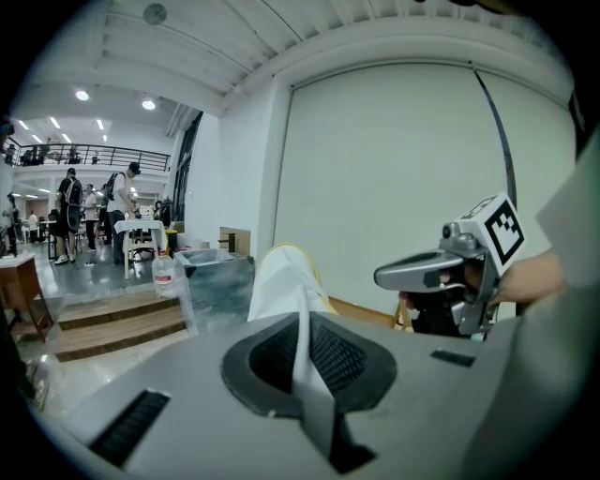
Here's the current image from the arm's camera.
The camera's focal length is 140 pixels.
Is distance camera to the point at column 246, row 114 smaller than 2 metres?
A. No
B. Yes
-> B
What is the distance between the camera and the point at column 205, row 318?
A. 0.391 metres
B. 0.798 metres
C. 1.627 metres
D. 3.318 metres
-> B
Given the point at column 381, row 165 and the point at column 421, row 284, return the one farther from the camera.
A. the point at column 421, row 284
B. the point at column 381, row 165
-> B
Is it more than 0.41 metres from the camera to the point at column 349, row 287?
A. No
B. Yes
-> B
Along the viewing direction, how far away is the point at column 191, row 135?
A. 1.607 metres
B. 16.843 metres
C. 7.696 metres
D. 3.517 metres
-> D
